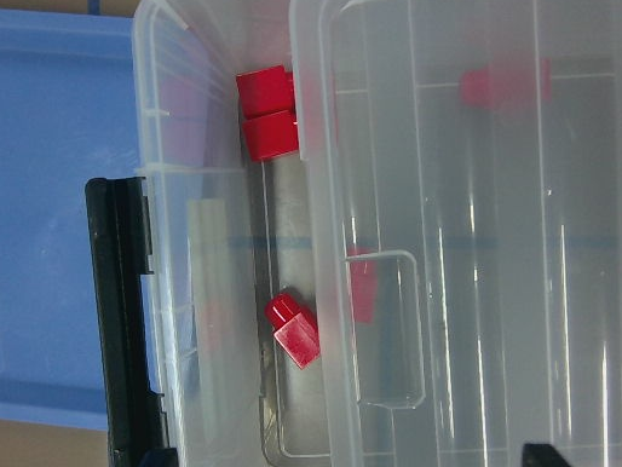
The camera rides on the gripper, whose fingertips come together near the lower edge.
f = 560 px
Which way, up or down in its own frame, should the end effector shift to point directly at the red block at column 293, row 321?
down
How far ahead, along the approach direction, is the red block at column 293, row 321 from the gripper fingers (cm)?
roughly 27.9 cm
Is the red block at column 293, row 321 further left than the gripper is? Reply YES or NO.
YES
